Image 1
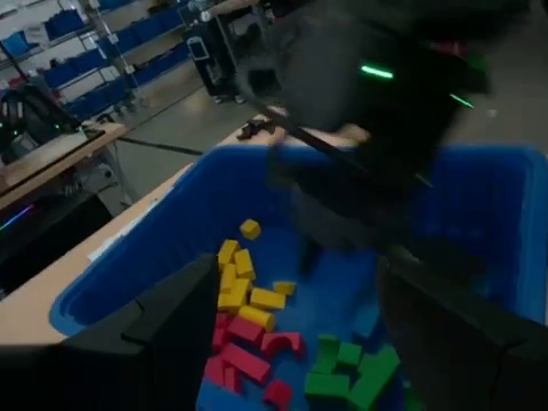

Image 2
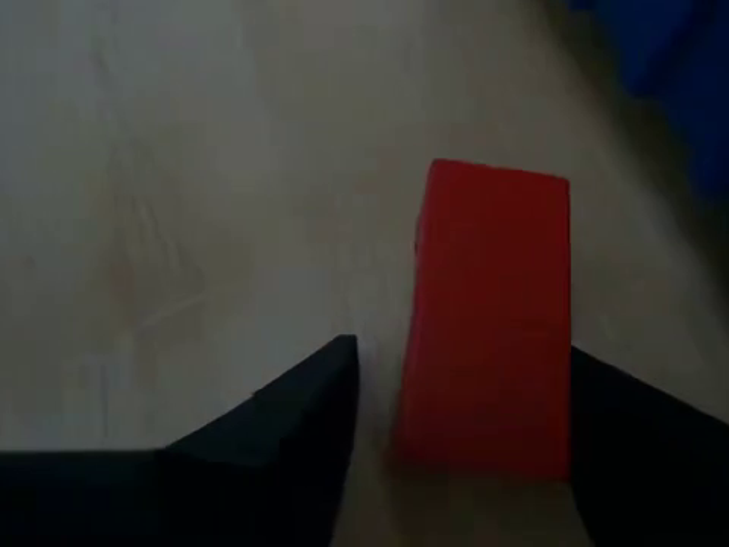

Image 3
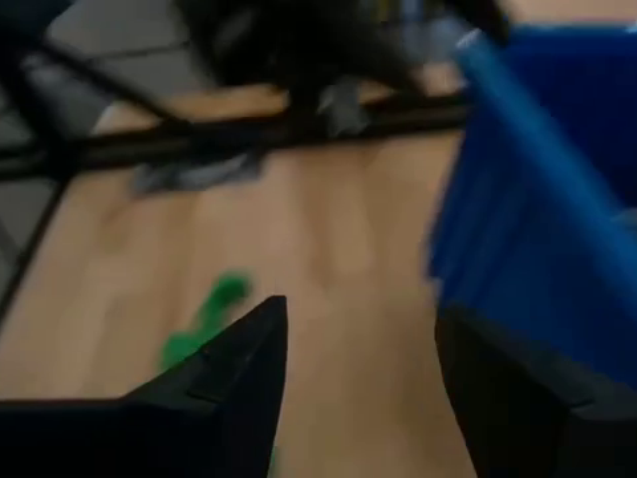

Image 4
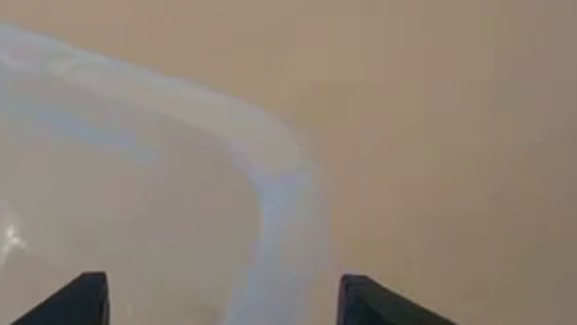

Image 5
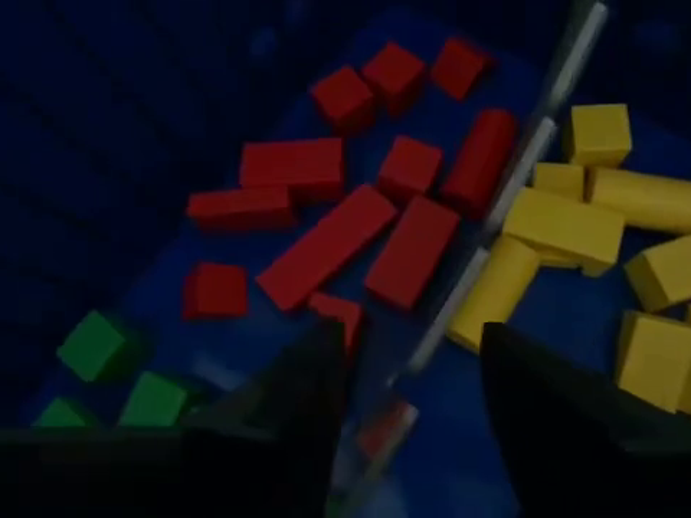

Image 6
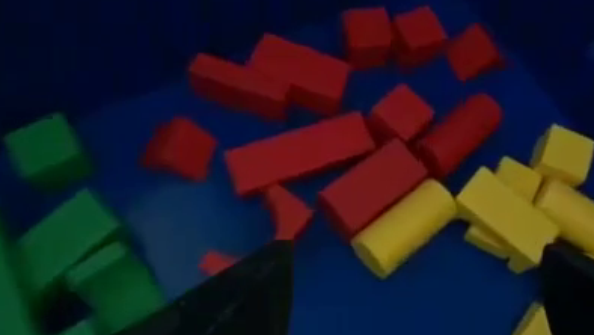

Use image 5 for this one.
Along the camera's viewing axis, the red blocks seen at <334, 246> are 27cm out.
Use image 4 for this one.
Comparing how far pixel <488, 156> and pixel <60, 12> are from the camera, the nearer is pixel <488, 156>.
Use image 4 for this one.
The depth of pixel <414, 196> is 28cm.
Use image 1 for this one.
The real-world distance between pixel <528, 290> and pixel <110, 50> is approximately 565cm.
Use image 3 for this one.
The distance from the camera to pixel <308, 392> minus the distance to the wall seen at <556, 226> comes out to 19cm.
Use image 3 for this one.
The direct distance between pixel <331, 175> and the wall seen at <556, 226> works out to 40cm.
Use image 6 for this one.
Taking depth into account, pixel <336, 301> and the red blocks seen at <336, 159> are 8cm apart.
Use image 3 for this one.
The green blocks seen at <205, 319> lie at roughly 44cm from the camera.
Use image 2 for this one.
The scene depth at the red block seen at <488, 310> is 9cm.
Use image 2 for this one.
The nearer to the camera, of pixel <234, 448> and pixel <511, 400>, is pixel <234, 448>.
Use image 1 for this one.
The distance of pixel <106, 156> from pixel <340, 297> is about 232cm.
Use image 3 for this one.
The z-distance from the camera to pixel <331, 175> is 59cm.
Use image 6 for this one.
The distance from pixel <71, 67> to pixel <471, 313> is 28cm.
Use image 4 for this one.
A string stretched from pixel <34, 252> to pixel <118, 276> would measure 5cm.
